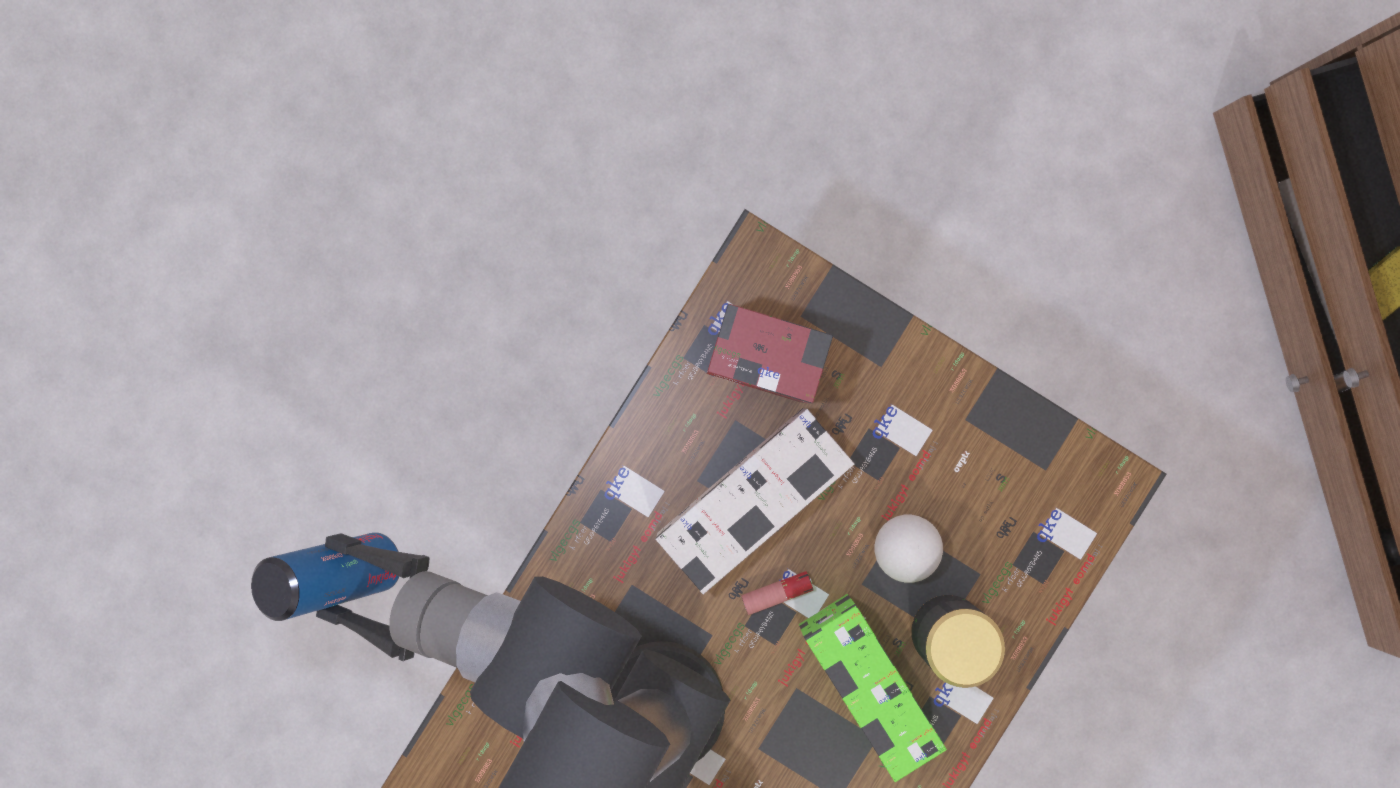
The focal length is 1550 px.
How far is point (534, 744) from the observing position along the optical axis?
112.7 centimetres

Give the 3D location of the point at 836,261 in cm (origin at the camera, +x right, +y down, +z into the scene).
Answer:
(21.0, -20.3, 237.2)

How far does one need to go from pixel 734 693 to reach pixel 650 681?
6.30 inches

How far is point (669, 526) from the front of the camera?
58.88 inches

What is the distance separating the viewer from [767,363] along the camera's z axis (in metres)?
1.390

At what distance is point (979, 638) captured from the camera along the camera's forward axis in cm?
144.6

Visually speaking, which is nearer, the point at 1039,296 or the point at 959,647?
the point at 959,647

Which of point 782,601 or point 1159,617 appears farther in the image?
point 1159,617

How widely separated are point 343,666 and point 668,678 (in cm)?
109.9

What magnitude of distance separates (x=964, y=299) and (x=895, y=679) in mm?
1020

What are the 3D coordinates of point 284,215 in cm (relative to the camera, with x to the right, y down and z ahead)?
(-63.8, -27.4, 237.2)

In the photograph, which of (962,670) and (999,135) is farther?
(999,135)

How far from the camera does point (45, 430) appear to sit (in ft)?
7.783

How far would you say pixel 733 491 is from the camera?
1484 millimetres

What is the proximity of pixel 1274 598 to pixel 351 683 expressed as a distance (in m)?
1.423

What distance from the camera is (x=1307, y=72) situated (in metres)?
2.068

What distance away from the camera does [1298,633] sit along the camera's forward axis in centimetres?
237.2
